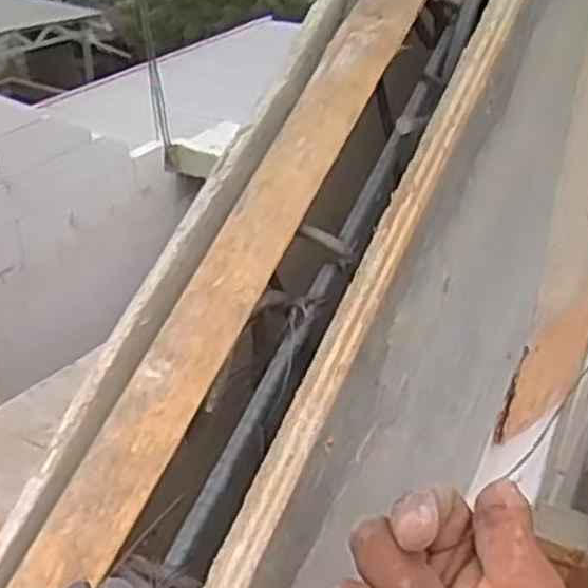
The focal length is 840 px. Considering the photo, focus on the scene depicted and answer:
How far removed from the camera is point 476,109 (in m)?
0.422

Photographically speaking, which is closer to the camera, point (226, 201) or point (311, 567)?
point (311, 567)

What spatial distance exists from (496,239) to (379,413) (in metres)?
0.178

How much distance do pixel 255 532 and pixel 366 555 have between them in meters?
0.046

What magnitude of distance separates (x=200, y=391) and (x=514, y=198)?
276mm

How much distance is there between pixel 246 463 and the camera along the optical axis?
367 millimetres

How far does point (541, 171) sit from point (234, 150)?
255 millimetres

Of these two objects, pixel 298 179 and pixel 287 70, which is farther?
pixel 287 70

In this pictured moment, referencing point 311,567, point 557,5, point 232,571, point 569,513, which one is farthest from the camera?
point 569,513

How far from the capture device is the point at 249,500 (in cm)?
33.7

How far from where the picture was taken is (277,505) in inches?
13.12

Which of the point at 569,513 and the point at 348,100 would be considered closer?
the point at 348,100

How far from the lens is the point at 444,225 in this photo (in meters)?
0.427

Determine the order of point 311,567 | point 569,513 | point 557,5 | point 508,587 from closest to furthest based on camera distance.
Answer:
point 508,587 < point 311,567 < point 557,5 < point 569,513

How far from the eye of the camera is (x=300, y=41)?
46.8 cm

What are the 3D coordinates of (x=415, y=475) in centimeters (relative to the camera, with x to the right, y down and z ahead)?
(7.5, 11.2, 50.7)

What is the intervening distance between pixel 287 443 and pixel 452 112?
184 mm

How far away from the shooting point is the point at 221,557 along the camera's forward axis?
1.074 ft

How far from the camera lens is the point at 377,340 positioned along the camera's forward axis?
1.252 ft

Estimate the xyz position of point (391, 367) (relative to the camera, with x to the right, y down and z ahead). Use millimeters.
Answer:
(48, 37, 414)

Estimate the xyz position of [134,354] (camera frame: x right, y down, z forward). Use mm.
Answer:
(-74, 29, 397)

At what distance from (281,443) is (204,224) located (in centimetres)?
12.9

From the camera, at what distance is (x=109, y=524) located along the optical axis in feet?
1.105
